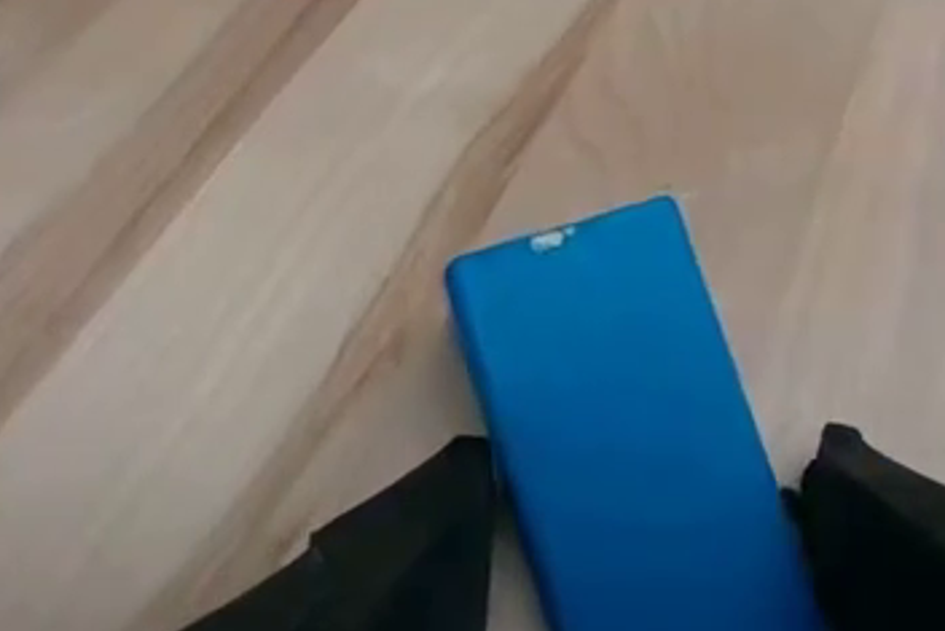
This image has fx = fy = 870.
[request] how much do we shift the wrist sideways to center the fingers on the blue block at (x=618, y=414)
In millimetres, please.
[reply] Left: 5 millimetres
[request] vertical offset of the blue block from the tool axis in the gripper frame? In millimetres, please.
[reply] Up: 12 millimetres
